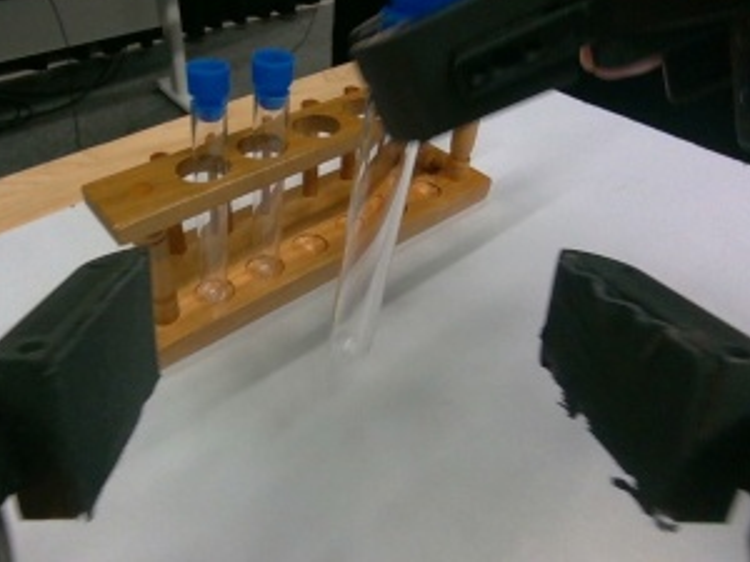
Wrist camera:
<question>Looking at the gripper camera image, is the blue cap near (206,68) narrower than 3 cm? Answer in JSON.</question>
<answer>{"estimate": true}</answer>
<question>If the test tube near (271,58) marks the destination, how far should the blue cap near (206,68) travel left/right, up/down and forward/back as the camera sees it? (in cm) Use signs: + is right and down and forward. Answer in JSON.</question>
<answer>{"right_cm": 2.4, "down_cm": -0.6, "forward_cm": 0.6}</answer>
